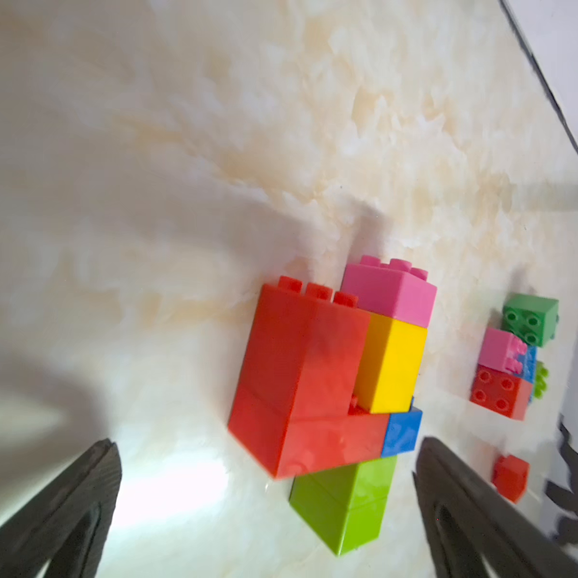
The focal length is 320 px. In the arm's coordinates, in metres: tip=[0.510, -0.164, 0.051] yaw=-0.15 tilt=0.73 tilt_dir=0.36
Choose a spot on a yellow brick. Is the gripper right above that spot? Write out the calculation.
Yellow brick: pixel (395, 342)
Where the gripper would land: (202, 405)
Gap right in the image ≈ 0.081 m
Gap up in the image ≈ 0.015 m
Image right, in the arm's axes = (cos(yaw), sin(yaw)) = (cos(-0.15), sin(-0.15)) = (0.989, -0.149)
Image up, in the arm's axes = (-sin(yaw), cos(yaw)) = (0.149, 0.989)
Move = gap right × image right + gap up × image up = 0.081 × (0.989, -0.149) + 0.015 × (0.149, 0.989) = (0.082, 0.003) m
New position = tip + move = (0.510, -0.164) + (0.082, 0.003) = (0.592, -0.161) m
Length of the move = √(0.082² + 0.003²) = 0.082 m
Lined up (within 0.02 m)? 0.082 ≥ 0.02, so no
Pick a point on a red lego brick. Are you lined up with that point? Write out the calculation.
Red lego brick: pixel (501, 392)
Where the gripper would land: (202, 405)
Gap right in the image ≈ 0.266 m
Gap up in the image ≈ -0.067 m (as if seen from straight overhead; perspective puts the point's pixel above the landing spot)
Image right, in the arm's axes = (cos(yaw), sin(yaw)) = (cos(-0.15), sin(-0.15)) = (0.989, -0.149)
Image up, in the arm's axes = (-sin(yaw), cos(yaw)) = (0.149, 0.989)
Move = gap right × image right + gap up × image up = 0.266 × (0.989, -0.149) + (-0.067) × (0.149, 0.989) = (0.253, -0.106) m
New position = tip + move = (0.510, -0.164) + (0.253, -0.106) = (0.763, -0.270) m
Length of the move = √(0.253² + (-0.106)²) = 0.274 m
Lined up (within 0.02 m)? 0.274 ≥ 0.02, so no
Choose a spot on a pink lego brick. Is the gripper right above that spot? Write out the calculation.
Pink lego brick: pixel (395, 294)
Where the gripper would land: (202, 405)
Gap right in the image ≈ 0.081 m
Gap up in the image ≈ 0.037 m
Image right, in the arm's axes = (cos(yaw), sin(yaw)) = (cos(-0.15), sin(-0.15)) = (0.989, -0.149)
Image up, in the arm's axes = (-sin(yaw), cos(yaw)) = (0.149, 0.989)
Move = gap right × image right + gap up × image up = 0.081 × (0.989, -0.149) + 0.037 × (0.149, 0.989) = (0.086, 0.025) m
New position = tip + move = (0.510, -0.164) + (0.086, 0.025) = (0.596, -0.139) m
Length of the move = √(0.086² + 0.025²) = 0.090 m
Lined up (within 0.02 m)? 0.090 ≥ 0.02, so no
